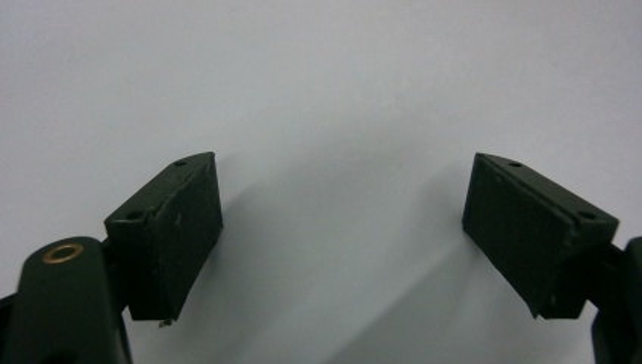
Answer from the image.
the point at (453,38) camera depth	14.0 centimetres
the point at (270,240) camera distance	11.4 centimetres
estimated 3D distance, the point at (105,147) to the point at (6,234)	4.4 centimetres
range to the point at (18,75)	13.6 centimetres
